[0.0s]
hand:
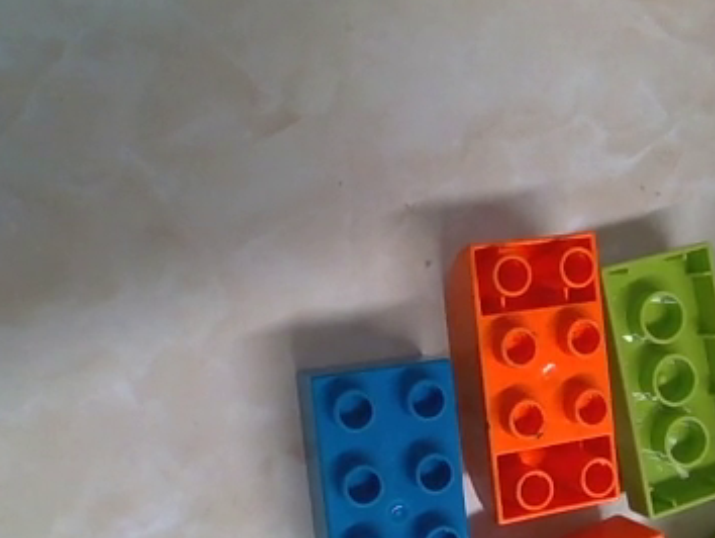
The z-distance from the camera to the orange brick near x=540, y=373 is 7.0 in.
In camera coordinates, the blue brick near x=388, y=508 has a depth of 6.6 in.
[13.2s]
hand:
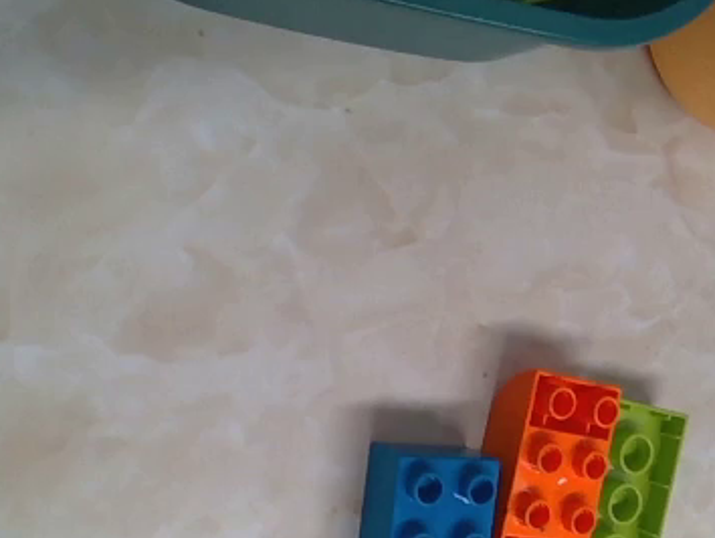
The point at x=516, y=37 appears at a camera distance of 7.0 in.
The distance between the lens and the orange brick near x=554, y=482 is 8.8 in.
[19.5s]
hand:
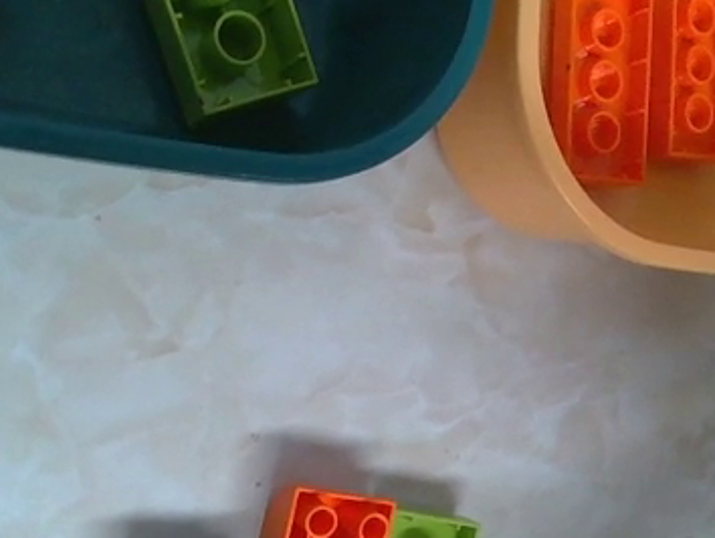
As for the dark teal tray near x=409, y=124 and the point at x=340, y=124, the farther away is the point at x=340, y=124.
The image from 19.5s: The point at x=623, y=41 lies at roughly 10.4 in from the camera.
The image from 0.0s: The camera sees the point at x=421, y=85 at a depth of 7.7 in.
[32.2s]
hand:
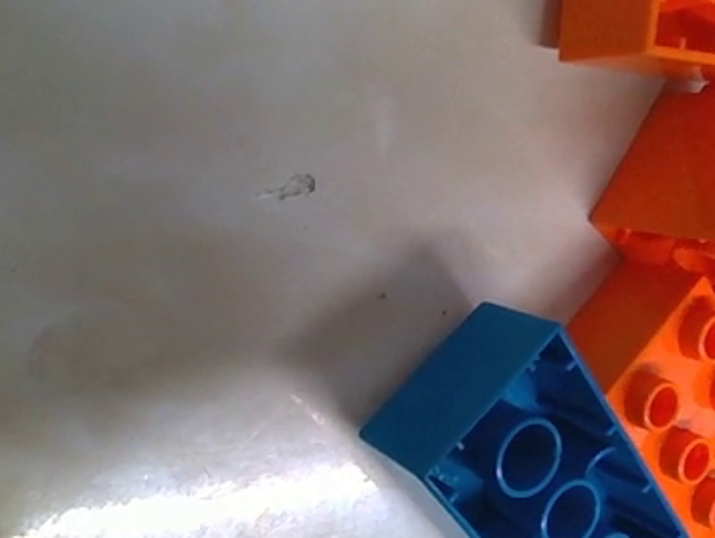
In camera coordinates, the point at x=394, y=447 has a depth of 4.7 in.
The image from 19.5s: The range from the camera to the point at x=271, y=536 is 8.5 in.
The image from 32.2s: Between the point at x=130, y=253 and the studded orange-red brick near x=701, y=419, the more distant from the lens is the studded orange-red brick near x=701, y=419.
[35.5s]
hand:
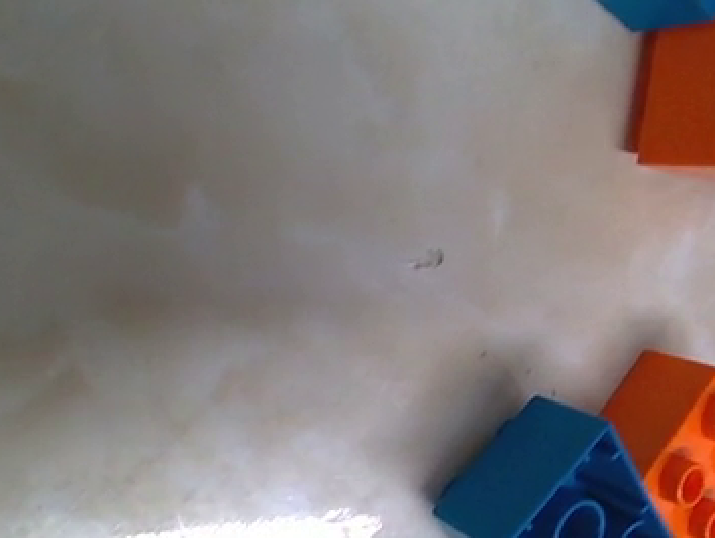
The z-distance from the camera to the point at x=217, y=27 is 4.6 in.
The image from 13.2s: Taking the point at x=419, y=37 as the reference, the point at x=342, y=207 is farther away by 1.2 in.
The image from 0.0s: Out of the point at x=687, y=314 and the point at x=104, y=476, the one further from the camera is the point at x=687, y=314.
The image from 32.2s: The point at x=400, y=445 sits 4.7 in from the camera.
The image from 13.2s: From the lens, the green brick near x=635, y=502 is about 9.6 in away.
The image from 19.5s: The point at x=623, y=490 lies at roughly 11.0 in from the camera.
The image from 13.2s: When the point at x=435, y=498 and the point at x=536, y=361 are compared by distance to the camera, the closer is the point at x=435, y=498.
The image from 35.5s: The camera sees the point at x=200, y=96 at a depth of 4.6 in.
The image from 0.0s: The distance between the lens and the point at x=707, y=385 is 8.0 in.
